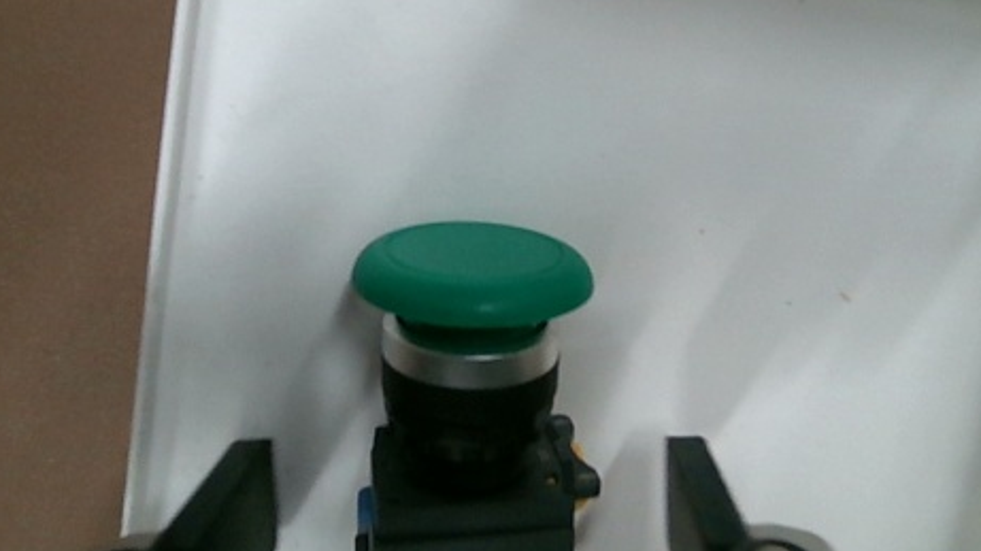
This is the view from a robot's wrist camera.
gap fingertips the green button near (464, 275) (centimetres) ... 5.7
